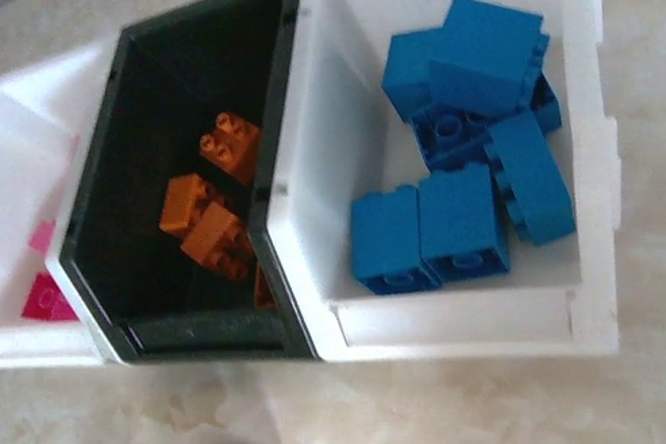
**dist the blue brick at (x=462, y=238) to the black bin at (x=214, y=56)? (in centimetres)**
around 18.5 cm

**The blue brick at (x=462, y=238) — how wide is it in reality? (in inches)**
around 1.3 in

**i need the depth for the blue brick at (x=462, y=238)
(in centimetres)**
around 21.7 cm

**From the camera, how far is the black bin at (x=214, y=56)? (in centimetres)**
around 29.4 cm

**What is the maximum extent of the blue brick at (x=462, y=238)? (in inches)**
around 1.9 in

